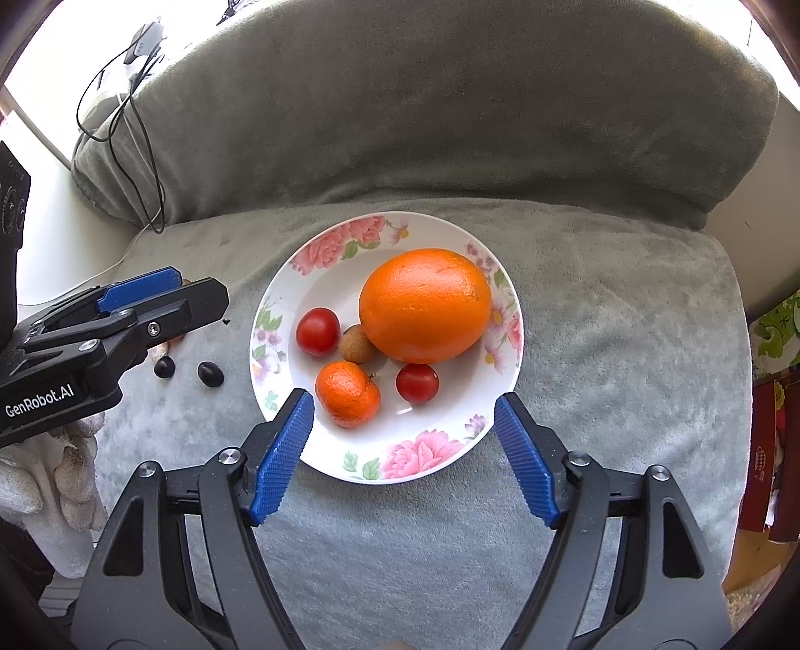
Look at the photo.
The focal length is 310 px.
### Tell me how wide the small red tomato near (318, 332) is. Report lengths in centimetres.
around 2.9 centimetres

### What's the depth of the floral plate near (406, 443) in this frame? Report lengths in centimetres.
around 16.7 centimetres

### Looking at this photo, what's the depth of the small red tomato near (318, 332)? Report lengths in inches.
around 7.6 inches

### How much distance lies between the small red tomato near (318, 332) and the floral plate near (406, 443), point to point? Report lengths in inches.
around 3.5 inches

